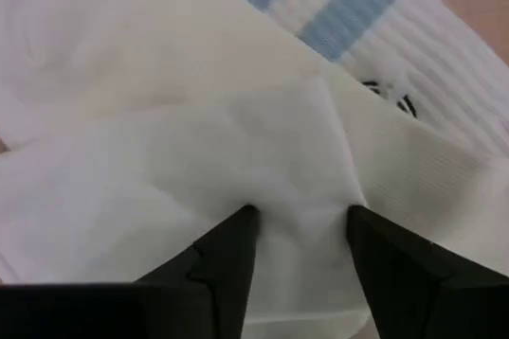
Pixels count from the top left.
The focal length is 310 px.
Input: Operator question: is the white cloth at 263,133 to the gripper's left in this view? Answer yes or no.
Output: yes
